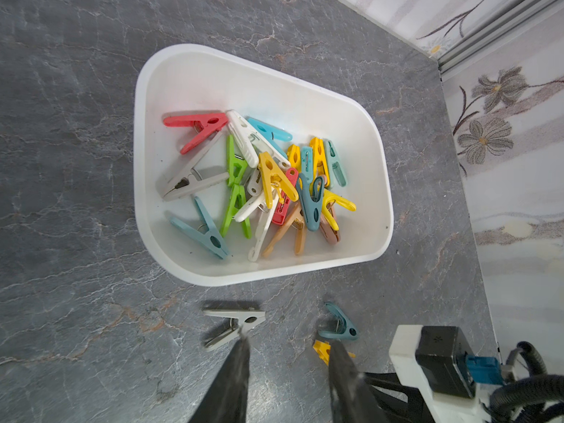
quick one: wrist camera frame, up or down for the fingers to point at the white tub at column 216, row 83 Up.
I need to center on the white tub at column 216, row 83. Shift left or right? Left.
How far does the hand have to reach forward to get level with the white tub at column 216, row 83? 16.6 cm.
